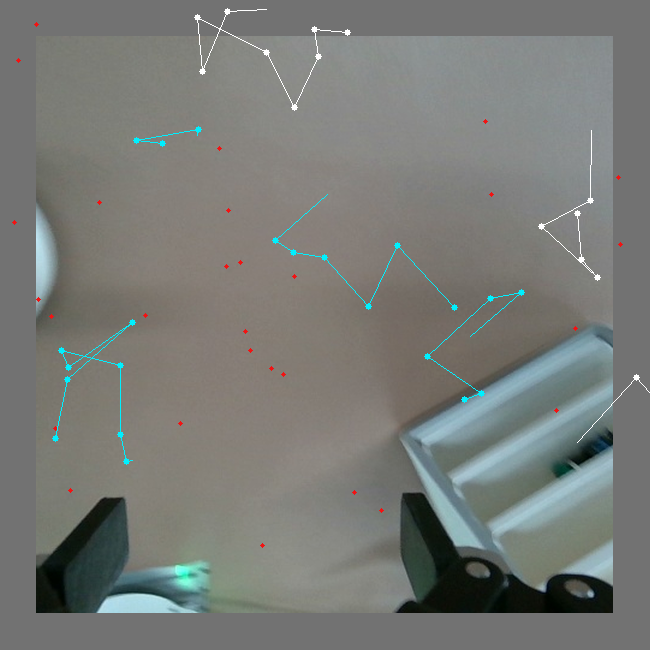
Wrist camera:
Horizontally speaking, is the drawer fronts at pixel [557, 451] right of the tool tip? Yes.
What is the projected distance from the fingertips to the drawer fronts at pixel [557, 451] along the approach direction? Looking down the gripper's axis, the fingertips are behind the drawer fronts at pixel [557, 451] by 12.2 inches.
